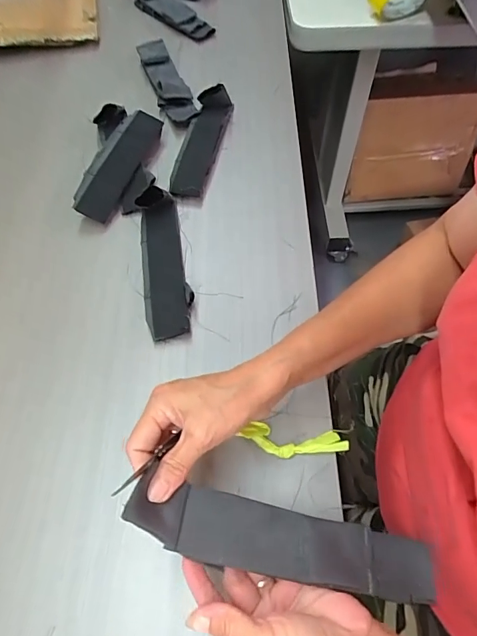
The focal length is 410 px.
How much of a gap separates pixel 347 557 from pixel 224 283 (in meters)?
0.293

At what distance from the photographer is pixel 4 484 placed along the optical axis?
44.1 centimetres

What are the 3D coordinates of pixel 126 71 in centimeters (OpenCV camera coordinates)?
(-18.7, -41.3, 69.2)

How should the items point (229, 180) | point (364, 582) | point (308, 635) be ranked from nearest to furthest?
point (308, 635), point (364, 582), point (229, 180)

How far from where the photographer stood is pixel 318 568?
286mm

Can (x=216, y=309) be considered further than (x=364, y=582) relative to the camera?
Yes

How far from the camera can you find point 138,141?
573mm

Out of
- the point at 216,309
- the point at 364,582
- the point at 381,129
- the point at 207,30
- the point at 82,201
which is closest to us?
the point at 364,582

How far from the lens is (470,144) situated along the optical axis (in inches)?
47.85

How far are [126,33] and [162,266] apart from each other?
508mm

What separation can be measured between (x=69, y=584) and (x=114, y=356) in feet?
0.748

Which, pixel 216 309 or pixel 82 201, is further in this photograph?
pixel 82 201

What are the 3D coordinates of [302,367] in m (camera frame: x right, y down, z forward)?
(0.050, 0.038, 0.324)

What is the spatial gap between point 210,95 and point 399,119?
74.5 centimetres

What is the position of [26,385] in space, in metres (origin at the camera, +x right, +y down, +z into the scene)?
(-0.238, 0.076, 0.463)

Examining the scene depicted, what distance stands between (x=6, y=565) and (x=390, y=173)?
128.9 centimetres

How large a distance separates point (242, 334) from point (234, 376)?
0.142m

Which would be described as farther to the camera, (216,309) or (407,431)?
(216,309)

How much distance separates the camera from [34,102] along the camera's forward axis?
0.663 m

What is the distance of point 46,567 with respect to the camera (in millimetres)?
412

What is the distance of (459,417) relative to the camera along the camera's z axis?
0.257m

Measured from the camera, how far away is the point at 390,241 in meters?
1.343

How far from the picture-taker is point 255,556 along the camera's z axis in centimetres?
28.8
